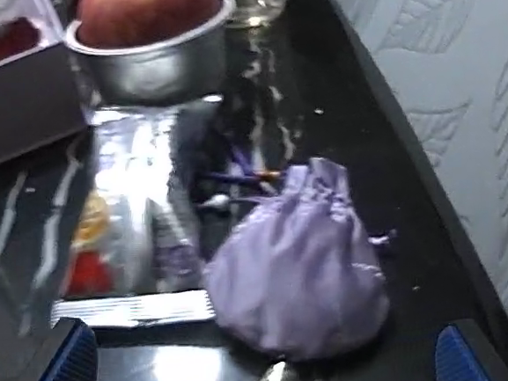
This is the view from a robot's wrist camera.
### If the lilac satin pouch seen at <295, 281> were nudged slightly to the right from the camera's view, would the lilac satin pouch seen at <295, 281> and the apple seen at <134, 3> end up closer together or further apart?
further apart

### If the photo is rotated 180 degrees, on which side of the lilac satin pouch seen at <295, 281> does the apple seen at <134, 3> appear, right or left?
right

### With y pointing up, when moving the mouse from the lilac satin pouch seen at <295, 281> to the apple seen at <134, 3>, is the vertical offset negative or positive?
positive

